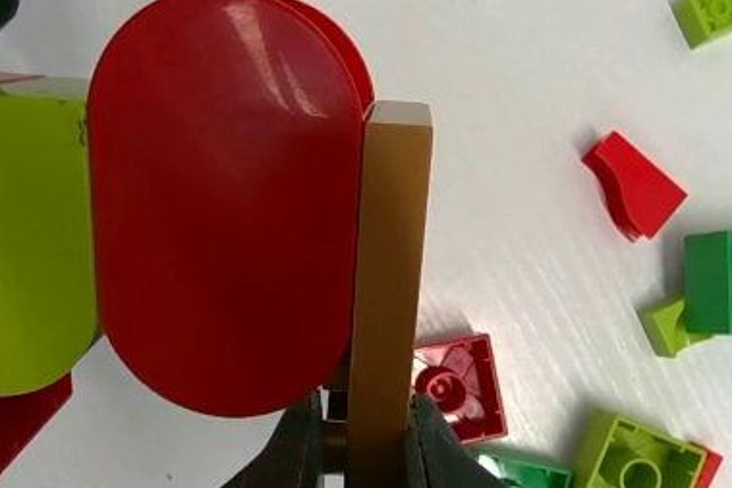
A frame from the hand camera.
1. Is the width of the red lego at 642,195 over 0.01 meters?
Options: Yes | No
Yes
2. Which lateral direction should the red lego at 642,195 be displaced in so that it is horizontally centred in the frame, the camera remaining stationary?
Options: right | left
left
